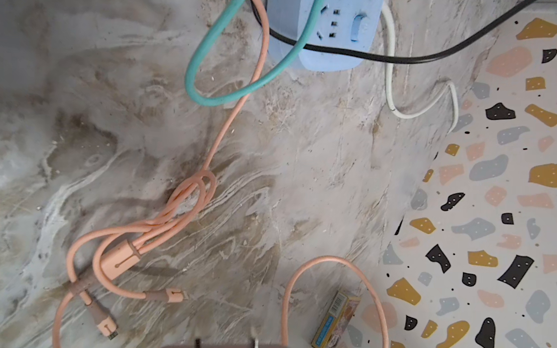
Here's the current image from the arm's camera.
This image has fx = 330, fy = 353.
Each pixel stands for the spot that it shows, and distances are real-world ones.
est. distance the spot at x=474, y=144 to the spot at x=187, y=12	26 in
the spot at x=348, y=11 z distance from camera	9 in
farther from lens, the spot at x=187, y=12 or the spot at x=351, y=284	the spot at x=351, y=284
more remote of the spot at x=248, y=40 and the spot at x=522, y=276	the spot at x=522, y=276
distance the spot at x=248, y=40 to the spot at x=348, y=11	3 in
depth order the spot at x=196, y=37 vs the spot at x=474, y=144 - farther	the spot at x=474, y=144
